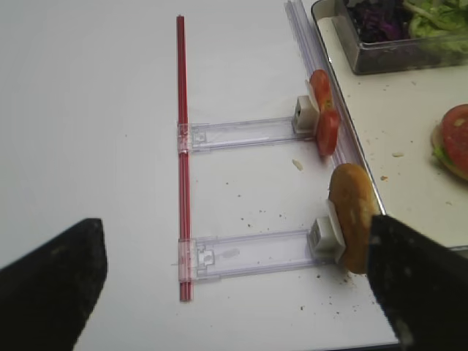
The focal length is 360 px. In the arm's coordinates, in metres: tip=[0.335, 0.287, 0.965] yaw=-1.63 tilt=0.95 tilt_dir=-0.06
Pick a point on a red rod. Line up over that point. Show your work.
Red rod: at (184, 190)
Spot straight below the gripper: (234, 332)
Gap right in the picture ≈ -0.051 m
Gap up in the picture ≈ 0.133 m
Picture right, in the arm's axes = (cos(yaw), sin(yaw)) = (cos(-1.63), sin(-1.63)) = (-0.059, -0.998)
Picture up, in the arm's axes = (-sin(yaw), cos(yaw)) = (0.998, -0.059)
Move = gap right × picture right + gap up × picture up = -0.051 × (-0.059, -0.998) + 0.133 × (0.998, -0.059) = (0.136, 0.043) m
Target = tip + move = (0.335, 0.287) + (0.136, 0.043) = (0.471, 0.330) m
Length of the move = √(0.136² + 0.043²) = 0.143 m
Lined up to begin with (within 0.02 m)? 0.143 ≥ 0.02, so no
